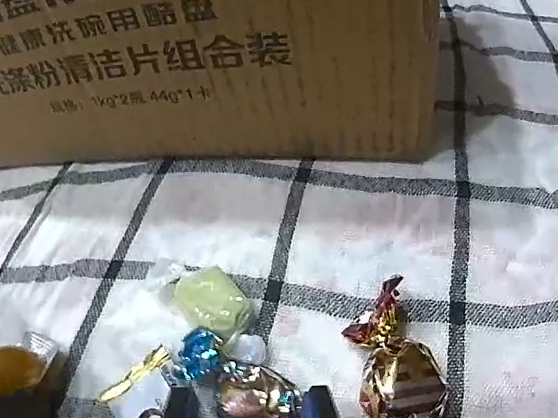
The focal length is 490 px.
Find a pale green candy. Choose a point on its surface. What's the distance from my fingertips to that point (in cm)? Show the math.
Where the fingertips would meet: pixel (252, 404), depth ≈ 12.9 cm
Pale green candy: pixel (207, 297), depth ≈ 15.2 cm
Forward = object depth − fingertip depth = 15.2 − 12.9 = 2.3 cm
Right of the fingertips ≈ -1.4 cm
Down from the fingertips ≈ -2.8 cm
Straight-line distance = √(forward² + right² + down²) = √(2.3² + (-1.4)² + (-2.8)²) = 3.9 cm
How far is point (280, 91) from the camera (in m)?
0.164
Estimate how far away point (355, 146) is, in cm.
18.0
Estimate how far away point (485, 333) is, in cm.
13.6
